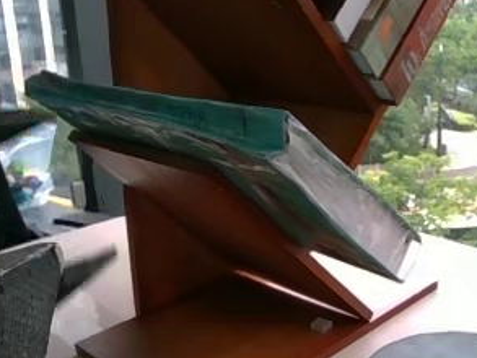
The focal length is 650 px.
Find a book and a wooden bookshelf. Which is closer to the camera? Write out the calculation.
Book: at (240, 150), depth ≈ 29.1 cm
Wooden bookshelf: at (205, 274), depth ≈ 56.9 cm
Compare the depths: 29.1 < 56.9
Answer: book
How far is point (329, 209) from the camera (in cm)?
32.3
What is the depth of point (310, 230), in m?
0.384
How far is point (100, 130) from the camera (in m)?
0.431
